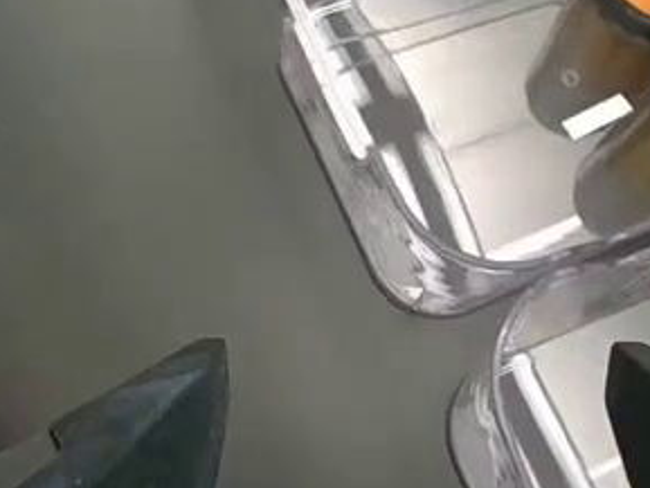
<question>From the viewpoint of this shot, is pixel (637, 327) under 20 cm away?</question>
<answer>No.</answer>
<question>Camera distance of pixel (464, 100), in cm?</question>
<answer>31.7</answer>
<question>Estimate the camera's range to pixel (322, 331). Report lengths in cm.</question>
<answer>28.5</answer>
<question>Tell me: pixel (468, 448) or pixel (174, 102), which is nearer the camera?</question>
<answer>pixel (468, 448)</answer>
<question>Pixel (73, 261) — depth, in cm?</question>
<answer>28.9</answer>
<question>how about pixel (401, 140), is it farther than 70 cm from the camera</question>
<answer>No.</answer>
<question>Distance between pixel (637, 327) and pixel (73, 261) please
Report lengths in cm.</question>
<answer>22.4</answer>
